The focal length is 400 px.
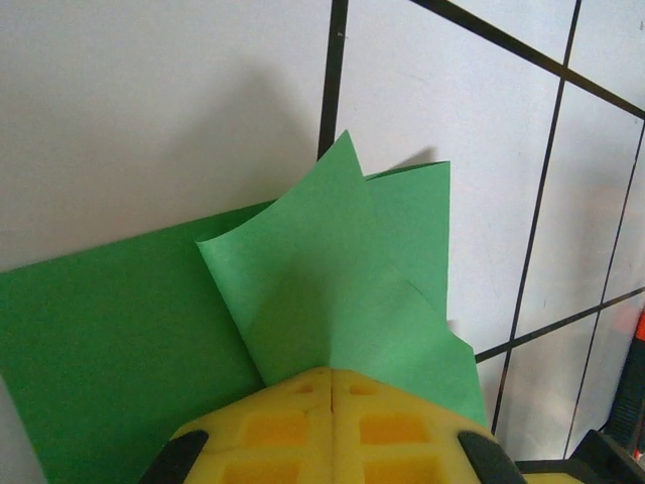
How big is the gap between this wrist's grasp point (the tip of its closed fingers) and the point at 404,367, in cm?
2.4

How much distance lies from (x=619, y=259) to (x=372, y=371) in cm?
19.8

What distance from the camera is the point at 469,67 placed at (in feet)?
0.338

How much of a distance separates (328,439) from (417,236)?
0.055 m

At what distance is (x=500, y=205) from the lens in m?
0.128

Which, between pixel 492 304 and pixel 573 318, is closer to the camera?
pixel 492 304

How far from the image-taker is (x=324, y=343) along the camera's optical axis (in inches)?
3.38

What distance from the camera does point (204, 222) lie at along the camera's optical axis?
0.222 ft

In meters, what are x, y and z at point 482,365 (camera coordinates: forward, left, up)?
(0.143, -0.058, -0.044)

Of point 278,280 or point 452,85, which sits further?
point 452,85

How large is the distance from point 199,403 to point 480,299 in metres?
0.096

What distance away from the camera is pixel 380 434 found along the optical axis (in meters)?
0.072

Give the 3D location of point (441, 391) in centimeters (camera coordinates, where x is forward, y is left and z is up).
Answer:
(11.6, -3.6, -4.3)

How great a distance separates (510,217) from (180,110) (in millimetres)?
112

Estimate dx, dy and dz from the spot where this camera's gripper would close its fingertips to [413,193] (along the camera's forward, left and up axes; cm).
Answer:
(0.4, -2.1, 4.7)

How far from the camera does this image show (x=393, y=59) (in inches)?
3.41

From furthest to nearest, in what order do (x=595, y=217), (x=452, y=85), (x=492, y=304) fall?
(x=595, y=217) > (x=492, y=304) > (x=452, y=85)

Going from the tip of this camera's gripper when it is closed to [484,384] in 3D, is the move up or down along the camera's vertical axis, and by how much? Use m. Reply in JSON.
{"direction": "down", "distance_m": 0.018}

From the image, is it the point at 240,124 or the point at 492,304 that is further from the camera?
the point at 492,304

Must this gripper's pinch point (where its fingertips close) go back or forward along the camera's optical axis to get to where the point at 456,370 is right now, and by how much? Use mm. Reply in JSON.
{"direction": "forward", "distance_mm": 24}

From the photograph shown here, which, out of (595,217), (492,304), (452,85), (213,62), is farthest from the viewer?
(595,217)

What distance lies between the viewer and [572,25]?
13.2cm

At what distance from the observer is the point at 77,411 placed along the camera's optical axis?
0.061 metres

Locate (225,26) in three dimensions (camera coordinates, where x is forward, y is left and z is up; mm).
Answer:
(63, 15, 35)

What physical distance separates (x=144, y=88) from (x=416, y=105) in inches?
2.41

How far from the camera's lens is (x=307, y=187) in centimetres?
7.5

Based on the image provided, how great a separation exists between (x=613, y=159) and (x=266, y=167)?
0.182m
